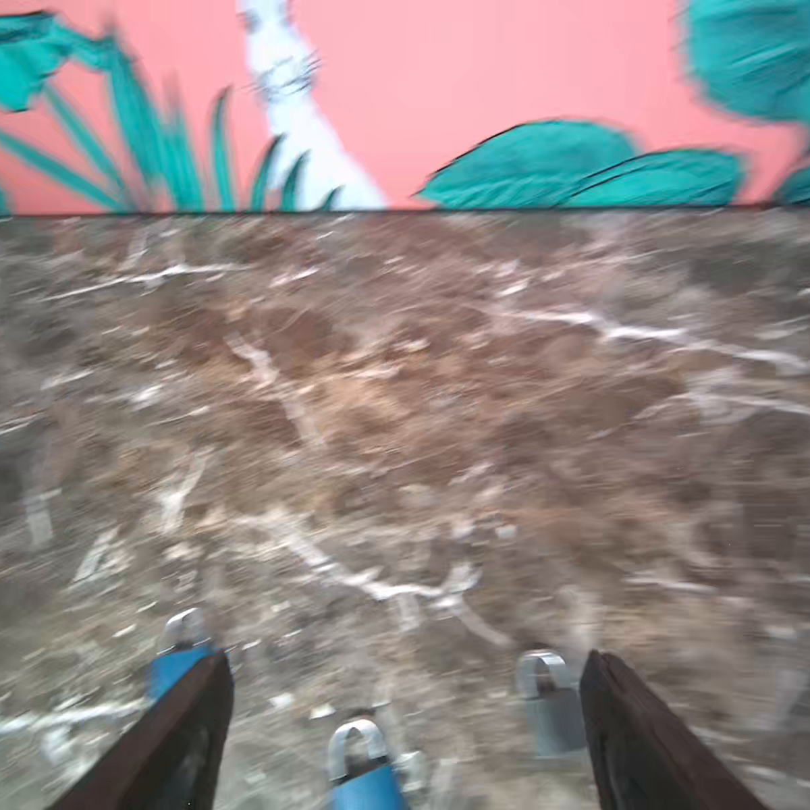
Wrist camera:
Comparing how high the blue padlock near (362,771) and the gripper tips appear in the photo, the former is lower.
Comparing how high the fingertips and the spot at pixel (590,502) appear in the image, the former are lower.
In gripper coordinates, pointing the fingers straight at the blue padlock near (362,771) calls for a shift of 22 mm left and 208 mm down.
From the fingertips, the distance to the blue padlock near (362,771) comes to 229 mm.
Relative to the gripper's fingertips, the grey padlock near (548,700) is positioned 87 mm right, 168 mm down and 105 mm forward.
